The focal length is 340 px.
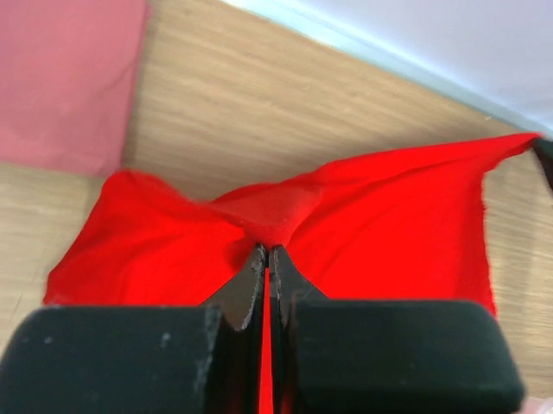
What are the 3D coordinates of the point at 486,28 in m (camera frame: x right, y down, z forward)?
(0.258, -0.223, 0.413)

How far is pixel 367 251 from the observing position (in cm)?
47.1

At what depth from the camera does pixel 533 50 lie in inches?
17.23

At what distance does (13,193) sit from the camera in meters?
0.323

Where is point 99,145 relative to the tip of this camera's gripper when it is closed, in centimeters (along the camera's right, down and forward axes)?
(-16.3, -7.8, 16.7)

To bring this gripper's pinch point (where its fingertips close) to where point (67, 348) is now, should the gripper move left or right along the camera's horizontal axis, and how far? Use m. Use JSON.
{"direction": "left", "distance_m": 0.016}

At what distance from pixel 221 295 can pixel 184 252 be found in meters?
0.302

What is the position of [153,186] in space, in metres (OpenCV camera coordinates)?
(-0.126, -0.023, 0.345)

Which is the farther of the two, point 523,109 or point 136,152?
point 523,109

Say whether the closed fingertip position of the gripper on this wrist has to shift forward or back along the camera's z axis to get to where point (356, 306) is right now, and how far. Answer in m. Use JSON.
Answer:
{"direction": "back", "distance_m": 0.115}

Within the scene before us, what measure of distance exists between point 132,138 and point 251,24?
0.199 meters

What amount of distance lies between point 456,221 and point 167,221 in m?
0.433

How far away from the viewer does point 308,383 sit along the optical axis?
0.032 m

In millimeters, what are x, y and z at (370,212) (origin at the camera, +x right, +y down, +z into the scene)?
(128, 5, 468)

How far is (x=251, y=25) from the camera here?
1.344ft

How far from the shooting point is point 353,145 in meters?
0.463

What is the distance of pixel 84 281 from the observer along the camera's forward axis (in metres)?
0.333

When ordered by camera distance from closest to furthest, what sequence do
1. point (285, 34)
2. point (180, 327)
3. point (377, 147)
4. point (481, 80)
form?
point (180, 327) < point (285, 34) < point (377, 147) < point (481, 80)

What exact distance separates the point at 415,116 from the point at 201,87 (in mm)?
314

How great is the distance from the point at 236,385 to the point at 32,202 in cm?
36.2

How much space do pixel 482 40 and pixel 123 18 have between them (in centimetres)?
43.3

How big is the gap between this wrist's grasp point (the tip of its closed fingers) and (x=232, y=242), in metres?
0.251

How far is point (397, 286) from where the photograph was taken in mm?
488

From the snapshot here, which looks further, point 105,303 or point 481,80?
point 481,80

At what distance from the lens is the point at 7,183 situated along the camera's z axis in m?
0.321

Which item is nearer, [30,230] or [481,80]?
[30,230]

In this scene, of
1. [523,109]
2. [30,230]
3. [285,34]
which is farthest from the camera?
[523,109]
